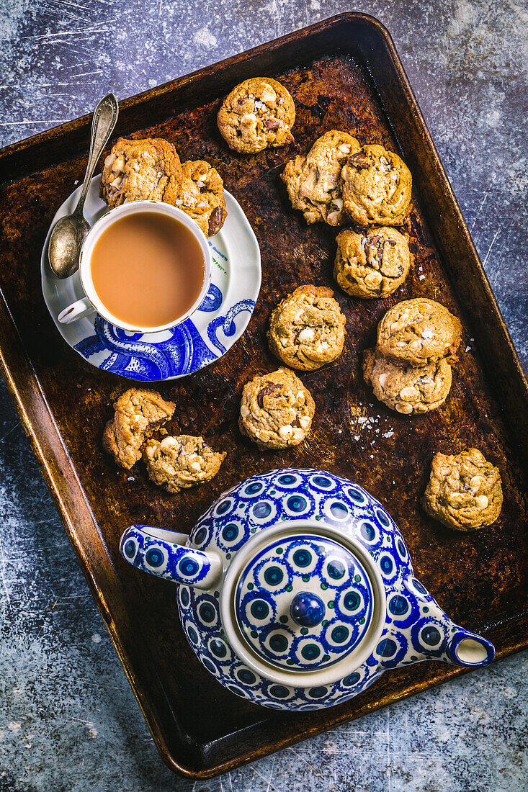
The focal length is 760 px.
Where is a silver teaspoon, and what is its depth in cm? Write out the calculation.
Pixel: (76, 220)
Endpoints: (57, 276), (112, 93)
Apparent size = sqrt((112 - 57)^2 + (276 - 93)^2) = 191 px
Physical size: about 13.4 cm
Distance = focal length * physical size / apparent size = 760 * 13.4 / 191 = 53.3 cm
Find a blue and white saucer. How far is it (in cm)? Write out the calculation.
Pixel: (180, 338)
Endpoints: (57, 326), (259, 286)
Apparent size = sqrt((259 - 57)^2 + (326 - 286)^2) = 206 px
Physical size: about 14.8 cm
Distance = focal length * physical size / apparent size = 760 * 14.8 / 206 = 54.6 cm
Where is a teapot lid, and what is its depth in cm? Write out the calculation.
Pixel: (302, 601)
Endpoints: (251, 650), (355, 554)
Apparent size = sqrt((355 - 251)^2 + (650 - 554)^2) = 142 px
Physical size: about 8.3 cm
Distance = focal length * physical size / apparent size = 760 * 8.3 / 142 = 44.4 cm
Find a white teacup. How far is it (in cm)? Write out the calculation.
Pixel: (86, 266)
Endpoints: (58, 321), (190, 218)
Apparent size = sqrt((190 - 58)^2 + (321 - 218)^2) = 167 px
Physical size: about 11.1 cm
Distance = focal length * physical size / apparent size = 760 * 11.1 / 167 = 50.5 cm
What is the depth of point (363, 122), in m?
0.576
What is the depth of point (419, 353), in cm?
54.6
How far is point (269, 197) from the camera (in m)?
0.571
